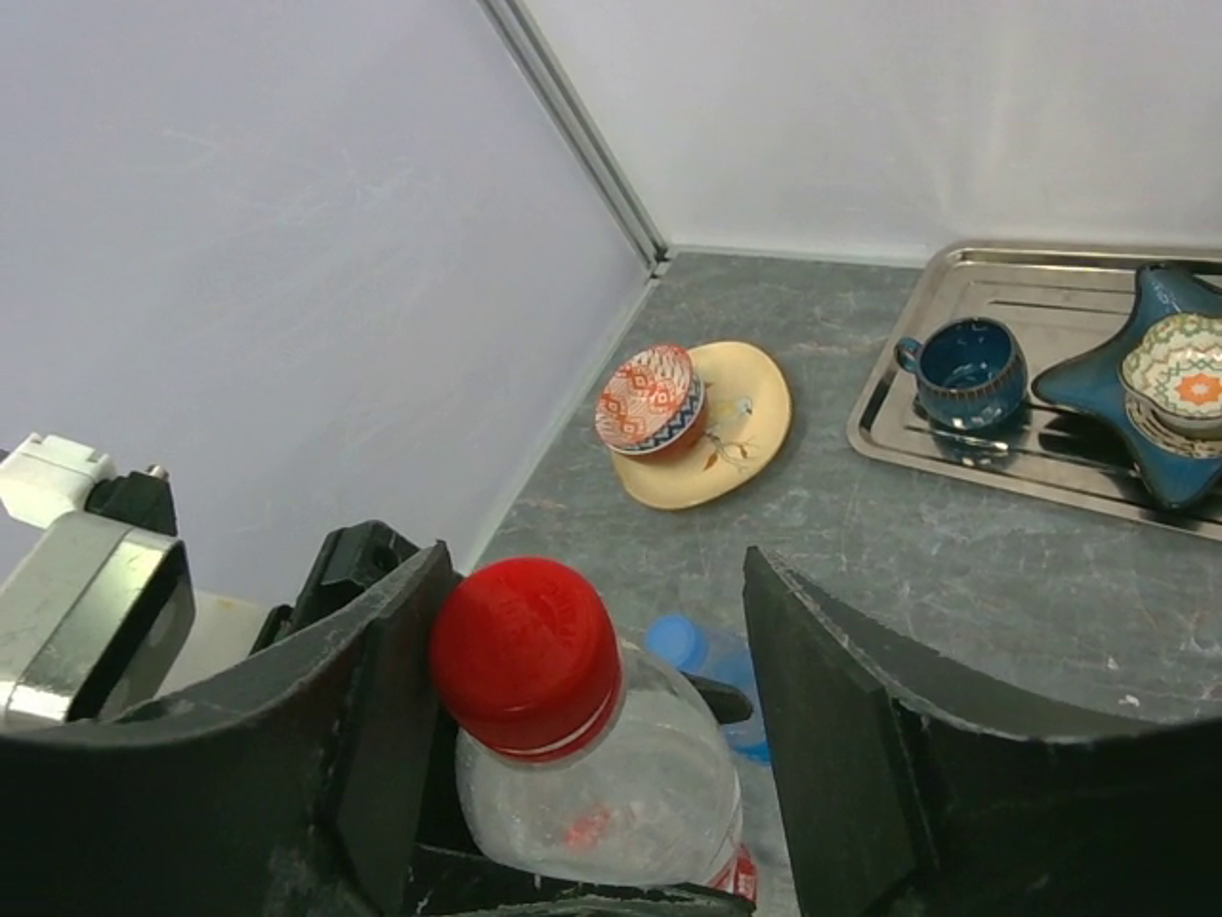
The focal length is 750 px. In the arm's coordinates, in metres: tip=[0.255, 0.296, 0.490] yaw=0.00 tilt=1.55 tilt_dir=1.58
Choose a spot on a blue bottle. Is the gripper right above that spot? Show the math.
Blue bottle: pixel (715, 654)
Where the gripper would land: (964, 900)
Gap right in the image: about -0.078 m
Gap up in the image: about 0.108 m
Image right, in the arm's axes = (cos(yaw), sin(yaw)) = (cos(0.00), sin(0.00)) = (1.000, 0.000)
Image up, in the arm's axes = (-sin(yaw), cos(yaw)) = (0.000, 1.000)
Move = gap right * image right + gap up * image up = -0.078 * (1.000, 0.000) + 0.108 * (0.000, 1.000) = (-0.078, 0.108) m
Goal = tip + move = (0.255, 0.296) + (-0.078, 0.108) = (0.177, 0.404) m
Length of the move = sqrt((-0.078)^2 + 0.108^2) = 0.133 m
Lined up (within 0.02 m)? 0.133 >= 0.02, so no
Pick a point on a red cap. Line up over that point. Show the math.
Red cap: pixel (524, 650)
Where the gripper would land: (964, 900)
Gap right in the image: about -0.002 m
Gap up in the image: about -0.026 m, ignoring height (the point only appears above the landing spot because of the viewpoint)
Image right, in the arm's axes = (cos(yaw), sin(yaw)) = (cos(0.00), sin(0.00)) = (1.000, 0.000)
Image up, in the arm's axes = (-sin(yaw), cos(yaw)) = (0.000, 1.000)
Move = gap right * image right + gap up * image up = -0.002 * (1.000, 0.000) + (-0.026) * (0.000, 1.000) = (-0.002, -0.026) m
Goal = tip + move = (0.255, 0.296) + (-0.002, -0.026) = (0.253, 0.270) m
Length of the move = sqrt((-0.002)^2 + (-0.026)^2) = 0.026 m
Already lined up (within 0.02 m)? 0.026 >= 0.02, so no
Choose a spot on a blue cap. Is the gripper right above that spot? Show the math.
Blue cap: pixel (676, 640)
Where the gripper would land: (964, 900)
Gap right in the image: about -0.090 m
Gap up in the image: about 0.108 m
Image right, in the arm's axes = (cos(yaw), sin(yaw)) = (cos(0.00), sin(0.00)) = (1.000, 0.000)
Image up, in the arm's axes = (-sin(yaw), cos(yaw)) = (0.000, 1.000)
Move = gap right * image right + gap up * image up = -0.090 * (1.000, 0.000) + 0.108 * (0.000, 1.000) = (-0.090, 0.108) m
Goal = tip + move = (0.255, 0.296) + (-0.090, 0.108) = (0.165, 0.404) m
Length of the move = sqrt((-0.090)^2 + 0.108^2) = 0.141 m
Lined up (within 0.02 m)? 0.141 >= 0.02, so no
